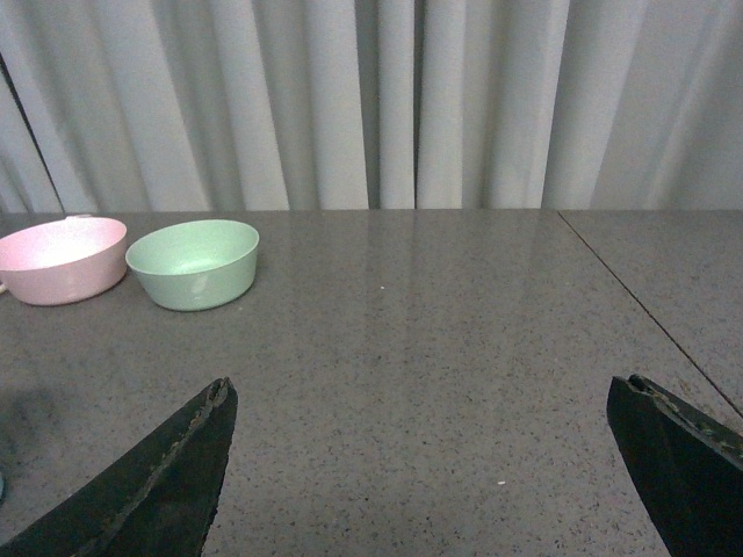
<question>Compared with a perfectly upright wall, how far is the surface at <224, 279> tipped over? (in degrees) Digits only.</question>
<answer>12</answer>
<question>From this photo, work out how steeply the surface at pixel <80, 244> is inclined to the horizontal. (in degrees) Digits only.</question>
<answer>57</answer>
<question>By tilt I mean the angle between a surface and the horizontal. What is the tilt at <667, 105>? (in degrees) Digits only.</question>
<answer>86</answer>
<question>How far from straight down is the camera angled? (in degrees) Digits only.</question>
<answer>61</answer>
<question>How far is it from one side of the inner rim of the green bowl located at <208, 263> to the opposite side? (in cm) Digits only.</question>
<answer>12</answer>
